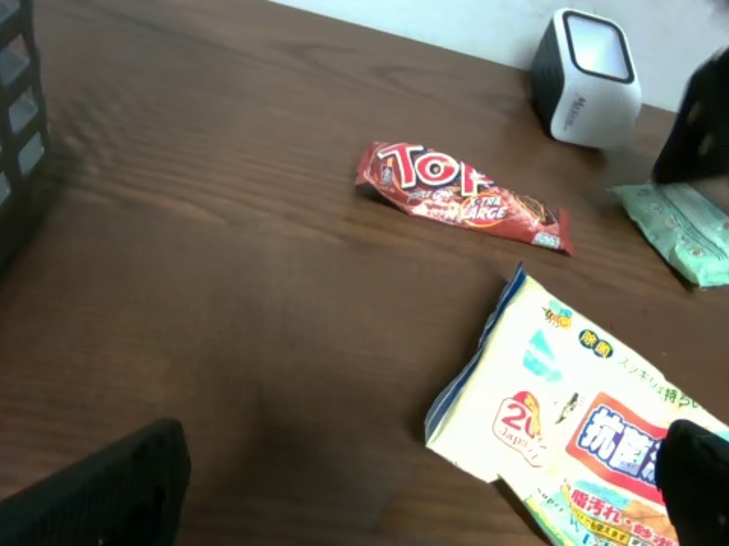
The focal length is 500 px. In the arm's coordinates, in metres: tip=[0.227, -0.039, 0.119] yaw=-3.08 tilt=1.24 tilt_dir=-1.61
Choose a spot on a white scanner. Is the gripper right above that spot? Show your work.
White scanner: pixel (585, 76)
Where the gripper would land: below the picture
Error right in the picture ≈ 0.174 m
Error up in the picture ≈ 0.397 m
Picture right, in the arm's axes = (cos(yaw), sin(yaw)) = (cos(-3.08), sin(-3.08)) = (-0.998, -0.062)
Picture up, in the arm's axes = (-sin(yaw), cos(yaw)) = (0.062, -0.998)
Move = error right · picture right + error up · picture up = 0.174 · (-0.998, -0.062) + 0.397 · (0.062, -0.998) = (-0.149, -0.407) m
Goal = tip + move = (0.227, -0.039) + (-0.149, -0.407) = (0.078, -0.446) m
Distance to move = √((-0.149)² + (-0.407)²) = 0.433 m
Lined up (within 0.02 m)? 0.433 ≥ 0.02, so no
